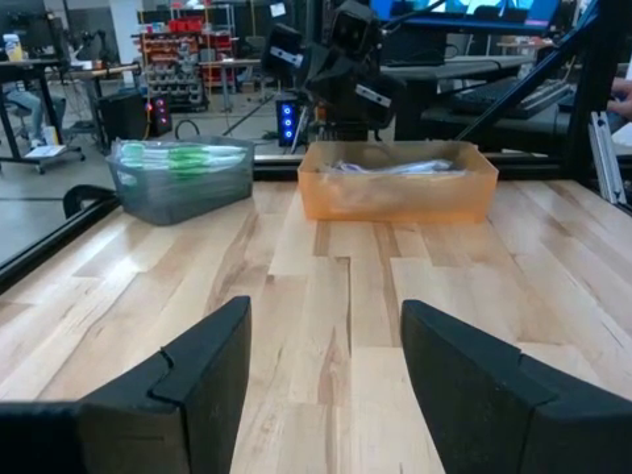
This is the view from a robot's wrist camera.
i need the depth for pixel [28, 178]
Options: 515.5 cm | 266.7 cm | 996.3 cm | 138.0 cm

266.7 cm

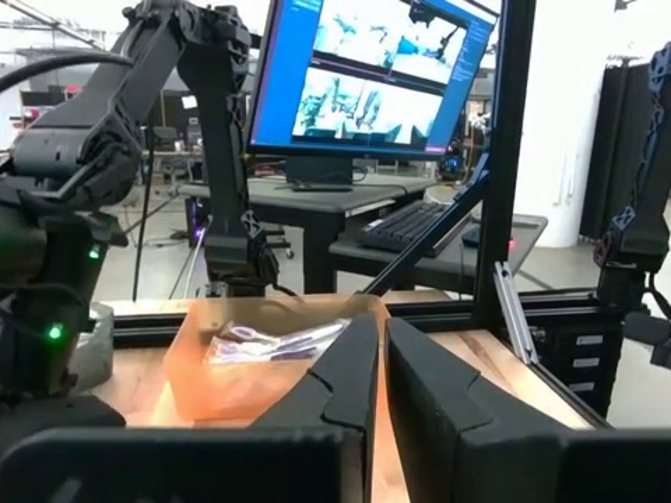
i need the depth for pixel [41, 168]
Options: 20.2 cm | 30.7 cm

30.7 cm

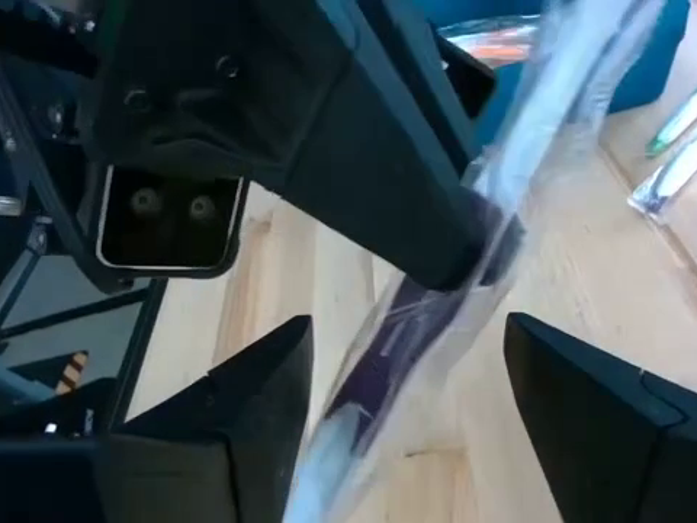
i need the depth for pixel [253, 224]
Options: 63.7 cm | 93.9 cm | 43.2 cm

43.2 cm

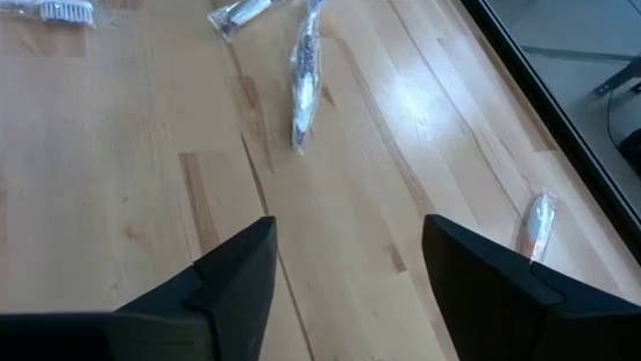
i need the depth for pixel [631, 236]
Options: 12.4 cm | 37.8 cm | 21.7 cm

37.8 cm

